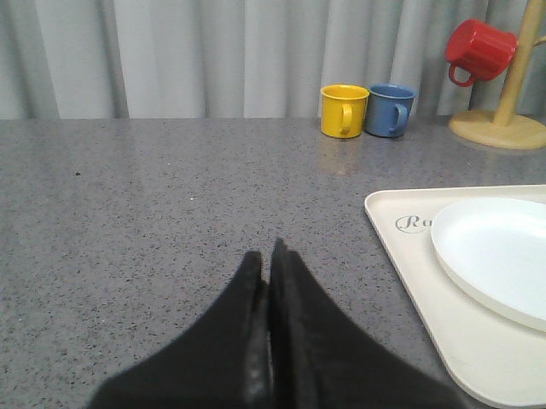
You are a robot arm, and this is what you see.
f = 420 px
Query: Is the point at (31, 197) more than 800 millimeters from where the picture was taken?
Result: No
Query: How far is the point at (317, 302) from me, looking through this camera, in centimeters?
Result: Approx. 9.0 centimeters
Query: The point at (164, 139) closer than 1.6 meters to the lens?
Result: Yes
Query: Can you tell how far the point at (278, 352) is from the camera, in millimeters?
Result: Approx. 97 millimeters
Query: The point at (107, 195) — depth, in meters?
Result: Approx. 0.498 meters
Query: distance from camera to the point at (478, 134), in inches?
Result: Approx. 25.9 inches
